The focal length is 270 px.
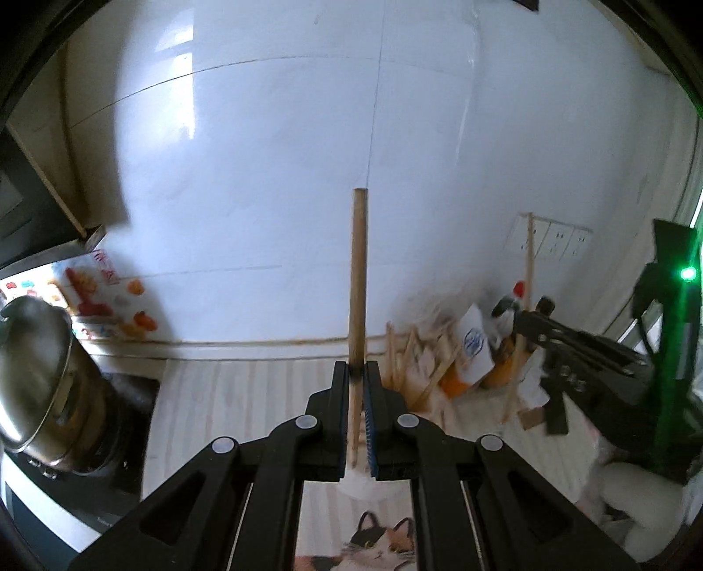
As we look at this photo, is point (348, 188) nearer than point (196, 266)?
Yes

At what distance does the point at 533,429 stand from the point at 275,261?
62.7cm

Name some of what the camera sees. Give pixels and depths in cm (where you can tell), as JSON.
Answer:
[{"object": "white tiled wall", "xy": [286, 153], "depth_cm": 28.1}, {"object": "steel pot", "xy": [39, 377]}, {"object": "striped tabletop", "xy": [246, 395], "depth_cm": 47.8}, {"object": "wooden chopstick", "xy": [358, 281]}]

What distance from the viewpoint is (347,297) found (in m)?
0.468

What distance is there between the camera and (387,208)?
35.6 centimetres

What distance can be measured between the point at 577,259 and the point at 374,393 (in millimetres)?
657

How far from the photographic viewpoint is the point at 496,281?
48.9 centimetres

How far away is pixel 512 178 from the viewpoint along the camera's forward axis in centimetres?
33.1

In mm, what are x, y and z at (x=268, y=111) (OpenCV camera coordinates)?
(-97, -211, 238)

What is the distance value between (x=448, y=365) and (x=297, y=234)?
0.316m

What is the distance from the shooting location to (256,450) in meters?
0.066

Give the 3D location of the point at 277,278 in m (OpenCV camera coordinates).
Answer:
(-0.123, -0.031, 0.416)

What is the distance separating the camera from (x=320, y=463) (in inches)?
2.52

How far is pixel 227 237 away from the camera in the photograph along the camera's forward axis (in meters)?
0.348

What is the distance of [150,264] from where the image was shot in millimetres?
347

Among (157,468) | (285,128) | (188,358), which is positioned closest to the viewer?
(285,128)

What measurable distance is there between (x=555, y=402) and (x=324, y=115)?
741 mm

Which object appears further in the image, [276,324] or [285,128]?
[276,324]
